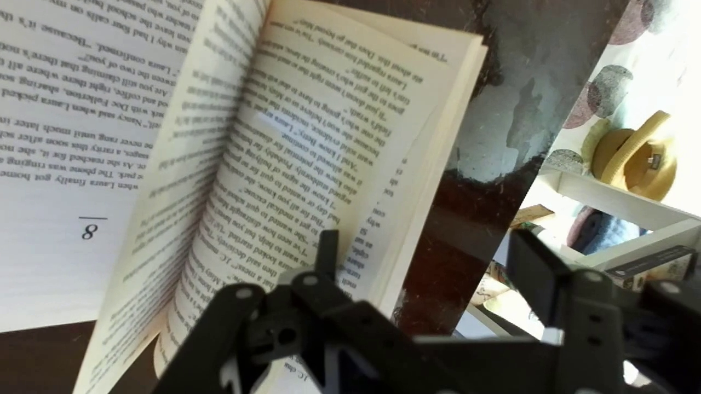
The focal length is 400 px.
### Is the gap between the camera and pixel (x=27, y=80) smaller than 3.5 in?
No

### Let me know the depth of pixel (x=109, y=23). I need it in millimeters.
180 mm

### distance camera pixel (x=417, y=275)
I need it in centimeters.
35.4 cm

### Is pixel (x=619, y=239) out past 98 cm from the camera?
Yes

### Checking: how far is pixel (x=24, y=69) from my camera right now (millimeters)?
173 mm

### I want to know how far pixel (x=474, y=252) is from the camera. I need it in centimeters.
38.5 cm

